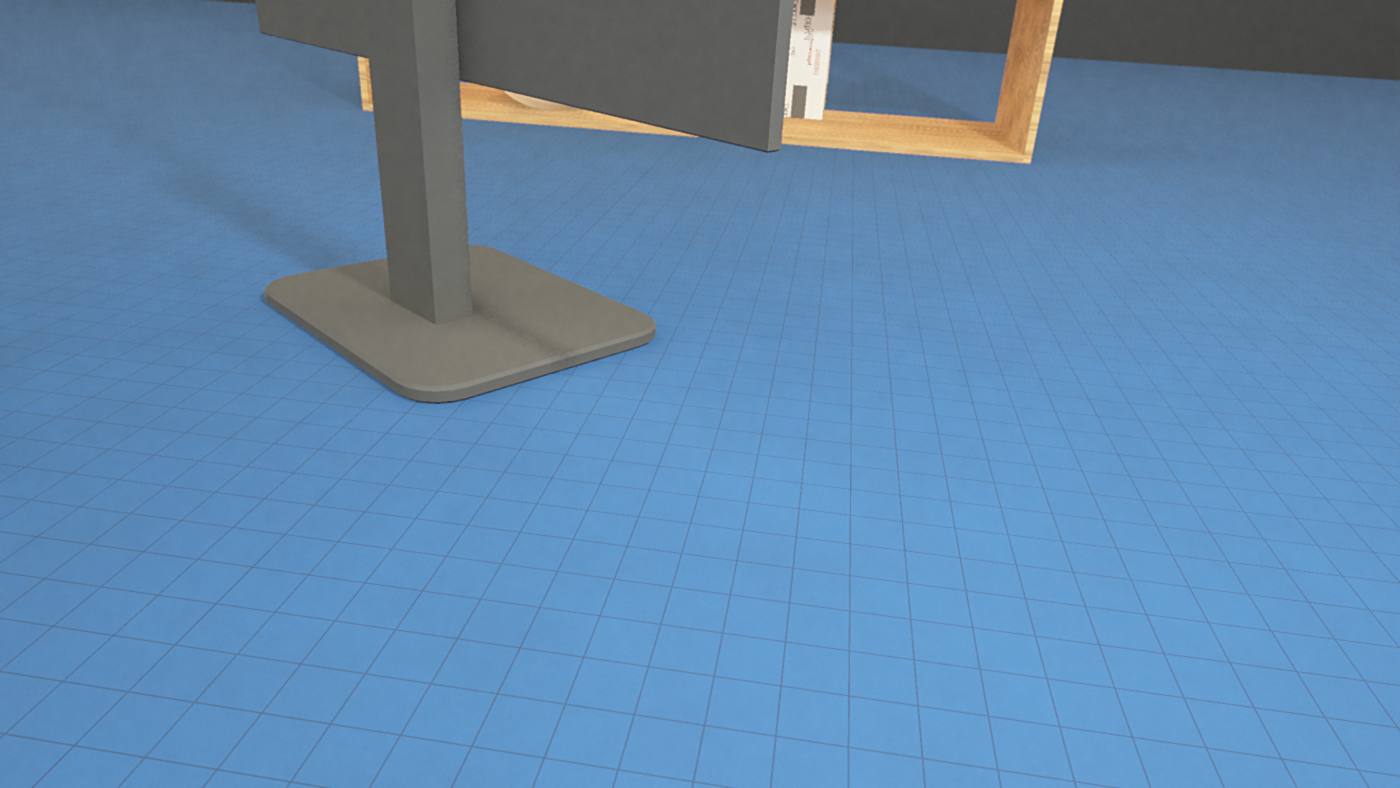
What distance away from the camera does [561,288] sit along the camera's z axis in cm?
62.4

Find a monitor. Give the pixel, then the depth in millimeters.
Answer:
(420, 154), 513 millimeters

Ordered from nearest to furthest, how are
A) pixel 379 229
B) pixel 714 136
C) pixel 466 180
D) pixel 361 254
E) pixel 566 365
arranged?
pixel 714 136, pixel 566 365, pixel 361 254, pixel 379 229, pixel 466 180

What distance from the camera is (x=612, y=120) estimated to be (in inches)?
49.44

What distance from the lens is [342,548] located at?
1.193 ft

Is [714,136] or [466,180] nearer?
[714,136]

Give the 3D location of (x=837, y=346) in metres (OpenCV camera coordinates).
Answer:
(0.086, -0.030, 0.582)

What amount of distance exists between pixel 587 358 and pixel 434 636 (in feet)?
0.79

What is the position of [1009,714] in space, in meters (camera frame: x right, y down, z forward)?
(0.100, 0.103, 0.301)

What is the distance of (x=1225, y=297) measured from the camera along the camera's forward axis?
0.71 meters

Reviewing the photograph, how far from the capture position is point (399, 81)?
50.8 cm

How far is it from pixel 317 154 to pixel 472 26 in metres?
0.60

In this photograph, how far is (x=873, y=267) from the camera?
0.74 meters

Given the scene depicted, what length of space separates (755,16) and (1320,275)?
661 mm

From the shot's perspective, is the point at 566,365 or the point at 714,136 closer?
the point at 714,136

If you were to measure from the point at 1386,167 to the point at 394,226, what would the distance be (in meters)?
1.37

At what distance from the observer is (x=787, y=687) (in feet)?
1.01

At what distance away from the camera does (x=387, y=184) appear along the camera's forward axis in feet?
1.81
